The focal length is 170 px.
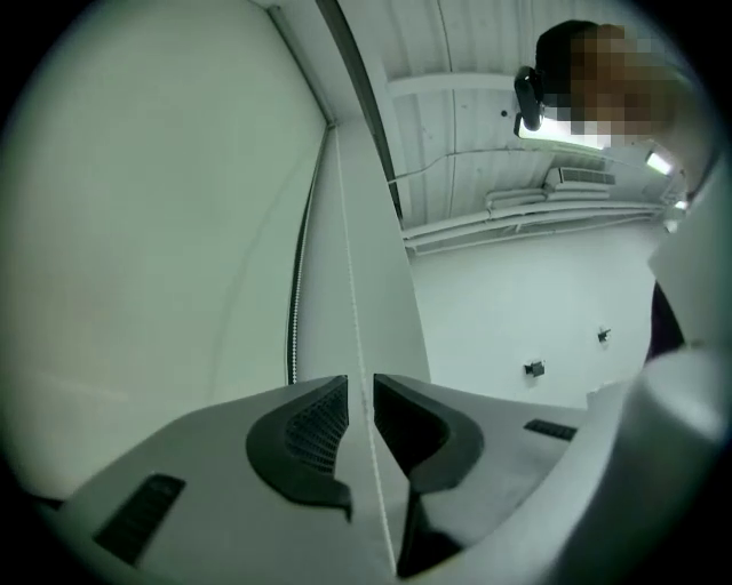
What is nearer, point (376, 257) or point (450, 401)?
point (450, 401)

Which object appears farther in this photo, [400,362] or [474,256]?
[474,256]

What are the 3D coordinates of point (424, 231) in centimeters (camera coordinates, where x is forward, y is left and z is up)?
(153.3, -55.6, 57.8)

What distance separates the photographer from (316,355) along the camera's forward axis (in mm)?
295

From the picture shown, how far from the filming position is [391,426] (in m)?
0.084

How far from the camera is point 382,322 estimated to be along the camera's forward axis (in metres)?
0.278

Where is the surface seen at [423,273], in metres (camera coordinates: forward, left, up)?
(1.835, -0.635, 0.206)

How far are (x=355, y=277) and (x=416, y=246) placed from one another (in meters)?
1.719

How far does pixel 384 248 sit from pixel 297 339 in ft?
0.820

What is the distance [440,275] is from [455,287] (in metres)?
0.200

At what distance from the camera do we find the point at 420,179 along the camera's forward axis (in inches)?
54.84

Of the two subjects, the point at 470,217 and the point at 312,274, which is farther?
the point at 470,217

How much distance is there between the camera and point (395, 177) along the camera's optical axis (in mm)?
1332

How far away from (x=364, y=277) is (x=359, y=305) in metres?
0.057

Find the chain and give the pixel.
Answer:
[351, 275]

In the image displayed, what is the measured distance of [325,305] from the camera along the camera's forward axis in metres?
0.329

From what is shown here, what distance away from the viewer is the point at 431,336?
155.8cm

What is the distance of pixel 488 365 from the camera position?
1295mm
